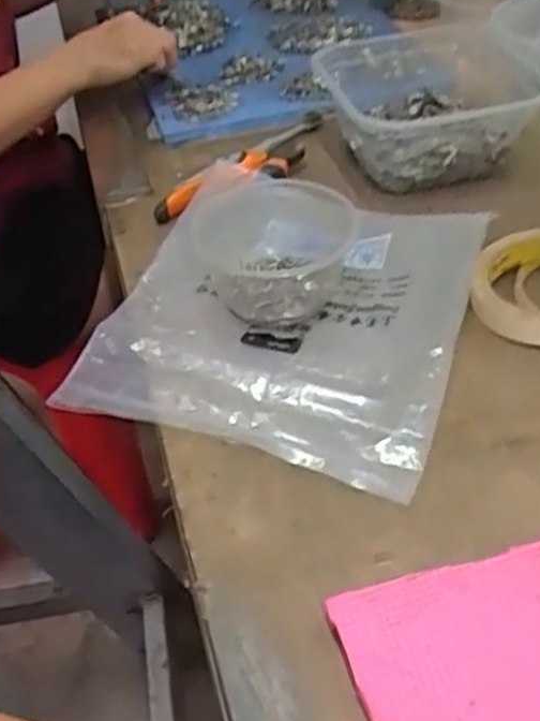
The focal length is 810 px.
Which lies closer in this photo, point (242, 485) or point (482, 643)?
point (482, 643)

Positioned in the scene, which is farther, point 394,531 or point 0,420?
point 0,420

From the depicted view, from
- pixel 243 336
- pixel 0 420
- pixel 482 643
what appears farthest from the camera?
pixel 0 420

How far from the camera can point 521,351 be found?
0.530m

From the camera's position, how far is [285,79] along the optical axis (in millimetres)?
844

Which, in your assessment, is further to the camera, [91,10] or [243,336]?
[91,10]

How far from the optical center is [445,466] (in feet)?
1.537

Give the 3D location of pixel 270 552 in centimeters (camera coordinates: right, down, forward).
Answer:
(0.0, 10.1, 43.5)

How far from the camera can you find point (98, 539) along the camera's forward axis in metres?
0.932

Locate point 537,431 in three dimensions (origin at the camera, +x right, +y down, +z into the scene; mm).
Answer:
(158, 42, 485)

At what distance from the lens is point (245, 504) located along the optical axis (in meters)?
0.458

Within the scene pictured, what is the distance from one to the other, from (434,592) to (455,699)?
5.0cm

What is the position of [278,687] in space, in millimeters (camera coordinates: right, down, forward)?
(4, 150, 382)

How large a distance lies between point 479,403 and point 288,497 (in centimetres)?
13.4

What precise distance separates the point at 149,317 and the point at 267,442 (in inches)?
5.88

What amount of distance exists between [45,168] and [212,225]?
1.462ft

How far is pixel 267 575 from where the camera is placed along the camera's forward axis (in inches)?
16.72

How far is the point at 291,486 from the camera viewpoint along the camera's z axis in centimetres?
46.0

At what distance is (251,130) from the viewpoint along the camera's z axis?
0.774 metres

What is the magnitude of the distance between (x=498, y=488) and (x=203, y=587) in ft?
0.564

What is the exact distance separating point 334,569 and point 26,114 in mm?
551

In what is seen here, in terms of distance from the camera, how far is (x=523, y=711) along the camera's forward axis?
35.9 centimetres

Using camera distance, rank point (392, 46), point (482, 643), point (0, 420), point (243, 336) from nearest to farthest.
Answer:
point (482, 643) < point (243, 336) < point (0, 420) < point (392, 46)
